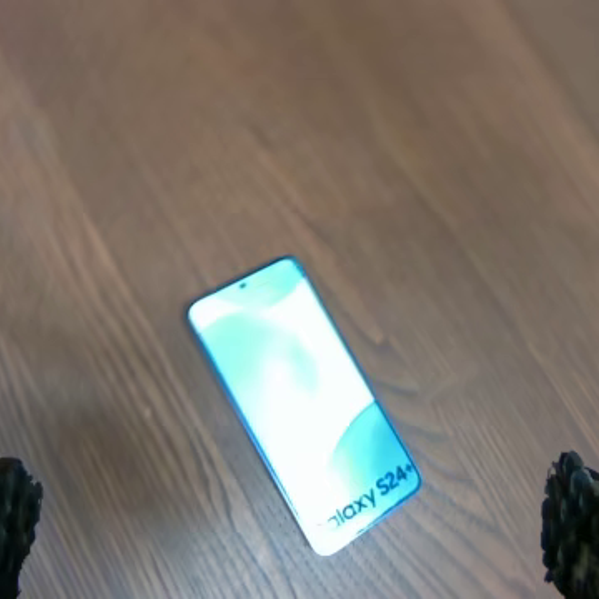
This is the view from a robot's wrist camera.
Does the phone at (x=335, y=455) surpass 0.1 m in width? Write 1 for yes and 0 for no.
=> 0
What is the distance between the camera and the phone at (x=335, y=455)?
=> I'd say 0.307 m.
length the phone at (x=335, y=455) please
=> Maybe 0.159 m.
